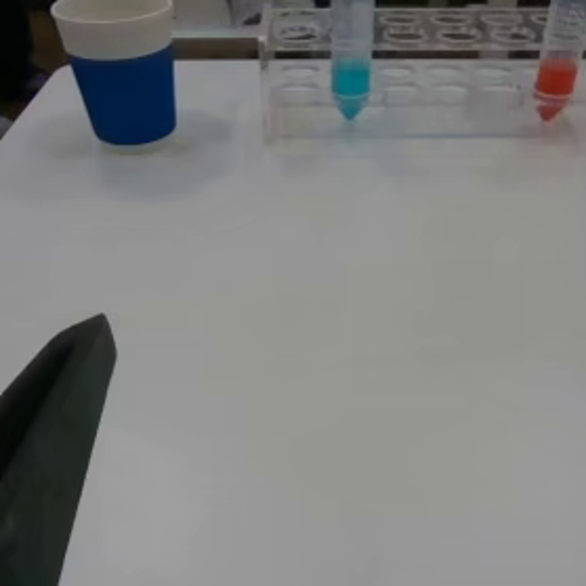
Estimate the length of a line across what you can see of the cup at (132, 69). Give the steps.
Physical size ≈ 6.4 cm
Edge pixels: (74, 71), (173, 68)
Size in the image = √((173 - 74)² + (71 - 68)²) = 99 px
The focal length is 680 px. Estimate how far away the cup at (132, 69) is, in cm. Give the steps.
Depth = focal length × physical size / size in the image = 680 × 6.4 / 99 = 44.0 cm
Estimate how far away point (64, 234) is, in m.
0.407
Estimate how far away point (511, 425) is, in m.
0.297
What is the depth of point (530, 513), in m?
0.264
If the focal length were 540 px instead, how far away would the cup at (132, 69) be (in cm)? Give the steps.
Depth = focal length × physical size / size in the image = 540 × 6.4 / 99 = 34.9 cm
